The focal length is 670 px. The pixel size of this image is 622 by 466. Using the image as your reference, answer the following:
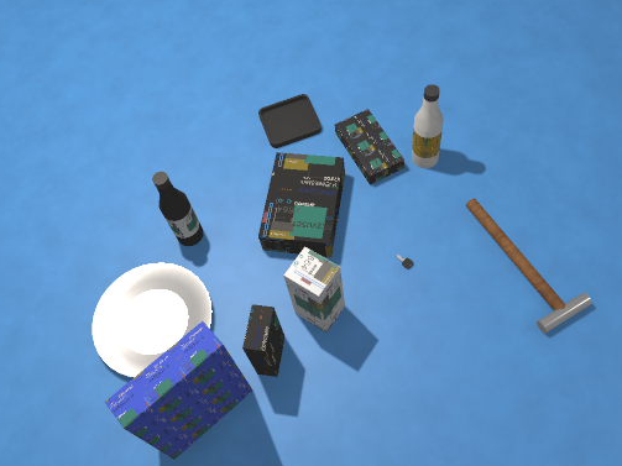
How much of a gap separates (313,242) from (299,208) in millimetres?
86

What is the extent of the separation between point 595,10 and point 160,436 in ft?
4.66

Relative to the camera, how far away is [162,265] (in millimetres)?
1425

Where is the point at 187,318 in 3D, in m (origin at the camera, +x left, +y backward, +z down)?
(0.256, -1.380, 0.176)

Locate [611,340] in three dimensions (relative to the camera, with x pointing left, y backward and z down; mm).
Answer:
(-573, -1283, 205)

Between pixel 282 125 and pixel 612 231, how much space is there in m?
0.76

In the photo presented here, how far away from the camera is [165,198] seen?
1.31 metres

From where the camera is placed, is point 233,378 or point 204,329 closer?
point 204,329

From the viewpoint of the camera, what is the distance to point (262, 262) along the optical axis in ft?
4.69

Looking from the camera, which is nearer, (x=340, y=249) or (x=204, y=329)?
(x=204, y=329)

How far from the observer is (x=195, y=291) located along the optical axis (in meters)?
1.40

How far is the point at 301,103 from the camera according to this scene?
161.7cm

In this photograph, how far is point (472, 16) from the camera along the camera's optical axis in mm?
1698

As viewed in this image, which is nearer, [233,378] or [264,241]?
[233,378]

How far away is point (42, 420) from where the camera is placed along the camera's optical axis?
131.1cm

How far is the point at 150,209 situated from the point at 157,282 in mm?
191

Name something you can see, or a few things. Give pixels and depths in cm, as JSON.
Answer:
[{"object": "tray", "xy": [289, 120], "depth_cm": 159.5}, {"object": "hammer", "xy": [531, 273], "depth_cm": 133.5}, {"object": "bottle", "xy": [177, 211], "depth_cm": 134.0}, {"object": "box", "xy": [315, 288], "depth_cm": 118.2}]

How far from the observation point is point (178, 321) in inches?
54.26
